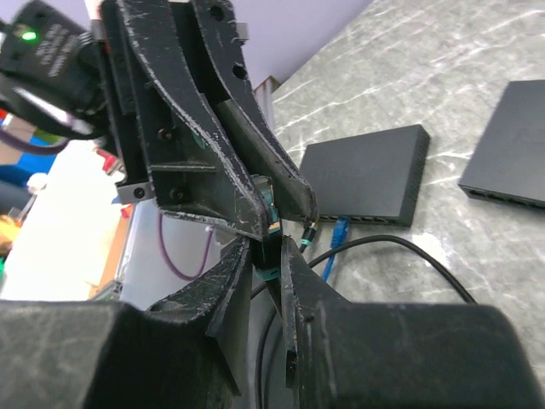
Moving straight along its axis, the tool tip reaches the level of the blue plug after 130 millimeters.
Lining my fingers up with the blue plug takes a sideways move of 73 millimeters right.
